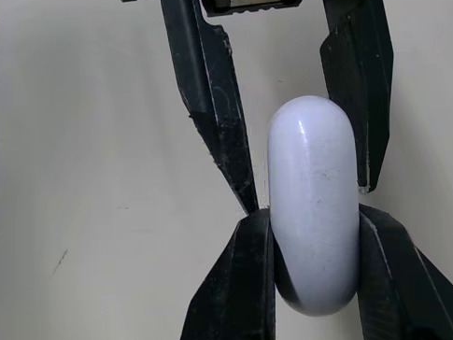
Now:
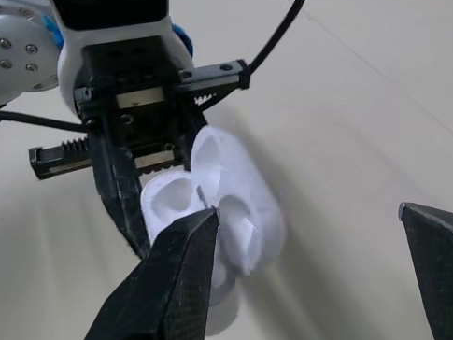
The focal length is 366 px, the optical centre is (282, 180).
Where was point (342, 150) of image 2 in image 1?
[445, 35]
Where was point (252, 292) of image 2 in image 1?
hidden
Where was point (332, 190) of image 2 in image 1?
[423, 81]
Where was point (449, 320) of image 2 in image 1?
on the gripper
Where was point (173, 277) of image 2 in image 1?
on the gripper
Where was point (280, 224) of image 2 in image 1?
moved
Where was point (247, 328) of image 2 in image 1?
hidden
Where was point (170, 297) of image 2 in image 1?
on the gripper
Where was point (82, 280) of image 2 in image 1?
[111, 115]
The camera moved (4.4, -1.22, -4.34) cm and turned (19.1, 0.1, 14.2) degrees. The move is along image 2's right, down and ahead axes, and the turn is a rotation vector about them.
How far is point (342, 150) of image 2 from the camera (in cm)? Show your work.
Match in image 1: (445, 35)
Lens distortion: small
Without the rotation = (445, 35) rotated by (-19.1, -0.1, -14.2) degrees = (408, 131)
Shift in x = 408 - 342 = 66 px
Pixels from centre = 408 - 282 = 126 px
Depth = (focal length * move right - pixels from centre * move ahead) / shift = (366 * 4.4 - 126 * (-4.34)) / 66 = (1610.4 - (-546.84)) / 66 = 2157.24 / 66 = 32.7 cm
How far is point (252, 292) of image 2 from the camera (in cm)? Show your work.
Match in image 1: hidden, so can't triangulate
Depth by eye: about 25.1 cm
